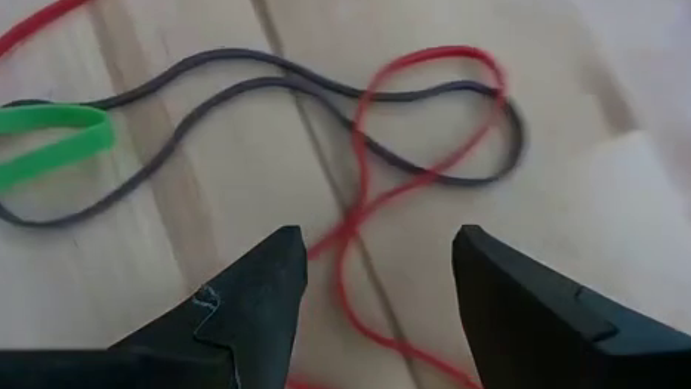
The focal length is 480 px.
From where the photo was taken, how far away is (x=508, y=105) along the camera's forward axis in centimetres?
13.2

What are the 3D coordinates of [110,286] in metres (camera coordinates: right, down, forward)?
(-0.059, 0.023, 0.120)

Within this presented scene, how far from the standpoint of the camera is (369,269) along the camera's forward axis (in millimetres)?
125

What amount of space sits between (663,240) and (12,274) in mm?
169

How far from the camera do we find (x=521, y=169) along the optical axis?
0.130 meters

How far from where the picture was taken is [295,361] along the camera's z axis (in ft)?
0.396

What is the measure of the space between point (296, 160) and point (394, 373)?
59mm

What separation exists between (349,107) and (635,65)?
0.273 feet

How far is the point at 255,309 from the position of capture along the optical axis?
0.224ft

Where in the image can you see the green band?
[3, 148]

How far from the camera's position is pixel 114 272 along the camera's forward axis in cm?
12.1

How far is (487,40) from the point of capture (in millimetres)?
135

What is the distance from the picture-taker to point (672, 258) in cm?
12.9

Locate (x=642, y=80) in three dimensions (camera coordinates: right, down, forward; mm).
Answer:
(85, -33, 136)
